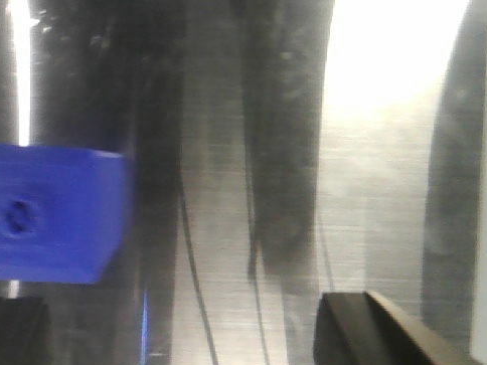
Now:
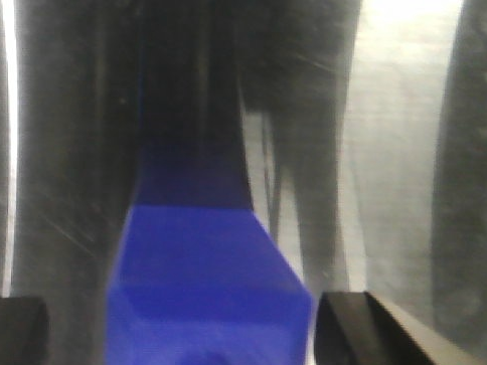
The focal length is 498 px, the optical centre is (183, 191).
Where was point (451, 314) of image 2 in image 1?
[258, 228]
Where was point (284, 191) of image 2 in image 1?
[127, 133]
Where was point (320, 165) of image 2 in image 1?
[152, 114]
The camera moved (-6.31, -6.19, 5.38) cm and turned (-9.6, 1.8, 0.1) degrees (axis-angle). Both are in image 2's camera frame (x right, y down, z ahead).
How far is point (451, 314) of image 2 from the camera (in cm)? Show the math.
Match in image 1: (258, 228)
Lens distortion: small
Without the rotation = (258, 228) rotated by (9.6, -1.8, -0.1) degrees = (242, 144)
Shift in x = 242 - 451 = -209 px
Pixels from centre = 242 - 183 = 59 px
Depth = (focal length * move right - pixels from centre * move ahead) / shift = (498 * (-6.31) - 59 * 5.38) / (-209) = (-3142.38 - 317.42) / (-209) = -3459.8 / (-209) = 16.6 cm
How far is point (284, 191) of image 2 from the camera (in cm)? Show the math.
Match in image 1: (127, 133)
Lens distortion: small
Without the rotation = (127, 133) rotated by (9.6, -1.8, -0.1) degrees = (109, 46)
Shift in x = 109 - 284 = -175 px
Pixels from centre = 109 - 183 = -74 px
Depth = (focal length * move right - pixels from centre * move ahead) / shift = (498 * (-6.31) - (-74) * 5.38) / (-175) = (-3142.38 - (-398.12)) / (-175) = -2744.26 / (-175) = 15.7 cm
